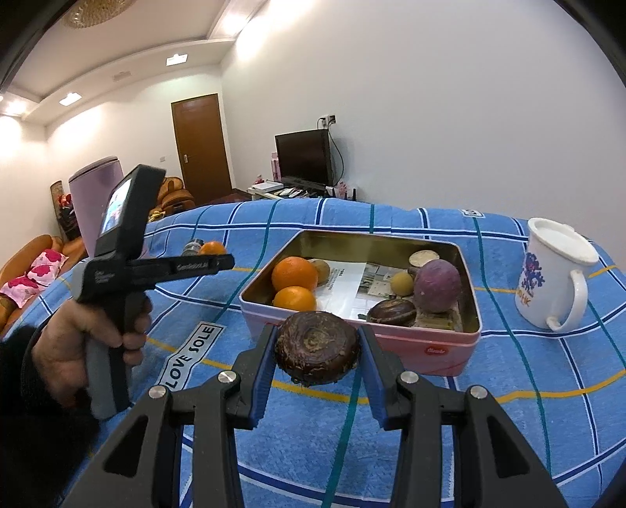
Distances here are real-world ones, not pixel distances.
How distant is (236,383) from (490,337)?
0.744 feet

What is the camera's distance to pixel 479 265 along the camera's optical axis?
0.264 m

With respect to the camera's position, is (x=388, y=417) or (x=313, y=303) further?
(x=313, y=303)

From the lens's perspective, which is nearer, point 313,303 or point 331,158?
point 313,303

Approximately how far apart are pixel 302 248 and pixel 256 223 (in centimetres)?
10.6

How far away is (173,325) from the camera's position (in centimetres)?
24.0

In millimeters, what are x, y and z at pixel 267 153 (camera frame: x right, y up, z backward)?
(-603, 1442, -2693)

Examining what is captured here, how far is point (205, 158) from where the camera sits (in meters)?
3.762

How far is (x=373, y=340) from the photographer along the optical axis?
10.0 cm

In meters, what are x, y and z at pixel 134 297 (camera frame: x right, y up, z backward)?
(-0.149, -0.023, -0.156)

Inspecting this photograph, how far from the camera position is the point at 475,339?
0.139 m

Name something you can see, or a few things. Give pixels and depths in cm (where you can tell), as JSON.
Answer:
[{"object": "purple fruit", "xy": [437, 287], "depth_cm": 19.8}, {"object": "pink tin", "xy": [442, 351], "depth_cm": 15.0}, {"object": "white mug", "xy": [553, 288]}, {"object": "tall lilac container", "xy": [96, 204]}, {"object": "dark brown round fruit", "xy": [316, 348], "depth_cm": 10.2}]

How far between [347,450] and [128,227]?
219mm

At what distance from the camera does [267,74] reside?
2.014 meters

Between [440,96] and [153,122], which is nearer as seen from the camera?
[440,96]

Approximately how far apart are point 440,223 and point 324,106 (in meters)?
1.807

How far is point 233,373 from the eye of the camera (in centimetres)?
7.7

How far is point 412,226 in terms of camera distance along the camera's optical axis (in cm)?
30.4
